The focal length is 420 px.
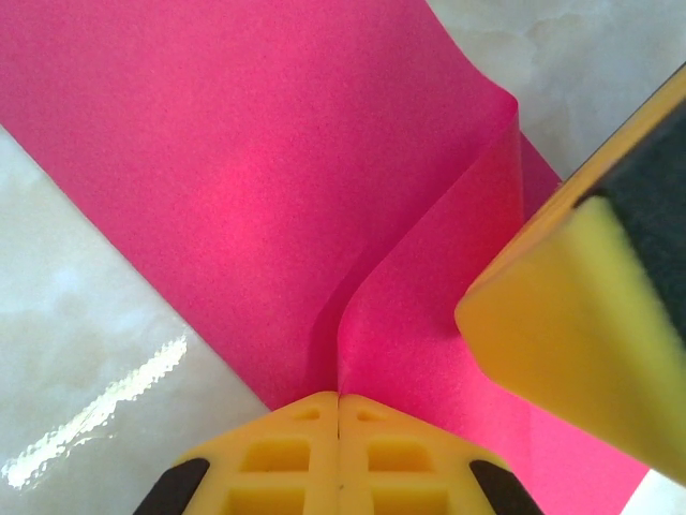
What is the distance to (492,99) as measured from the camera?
4.32 inches

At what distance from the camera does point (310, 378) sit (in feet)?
0.312

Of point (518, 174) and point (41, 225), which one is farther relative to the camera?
point (518, 174)

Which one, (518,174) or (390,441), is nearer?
(390,441)

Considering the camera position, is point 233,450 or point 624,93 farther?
point 624,93

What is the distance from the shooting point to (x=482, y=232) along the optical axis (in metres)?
0.107

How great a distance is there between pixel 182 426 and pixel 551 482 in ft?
0.302

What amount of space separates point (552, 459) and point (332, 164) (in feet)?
0.306

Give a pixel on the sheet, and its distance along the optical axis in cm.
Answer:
(247,182), 9.5 cm

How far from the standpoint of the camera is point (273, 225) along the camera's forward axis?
9.6 cm

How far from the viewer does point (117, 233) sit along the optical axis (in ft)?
0.289

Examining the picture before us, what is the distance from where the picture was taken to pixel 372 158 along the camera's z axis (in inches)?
4.01

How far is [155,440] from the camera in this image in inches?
3.47

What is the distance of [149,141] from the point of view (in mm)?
90

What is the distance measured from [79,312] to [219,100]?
5.4cm

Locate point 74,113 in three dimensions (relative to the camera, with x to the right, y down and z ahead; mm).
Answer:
(-55, -31, 87)

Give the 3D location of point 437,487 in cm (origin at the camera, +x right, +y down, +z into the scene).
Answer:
(1.4, 3.1, 5.7)
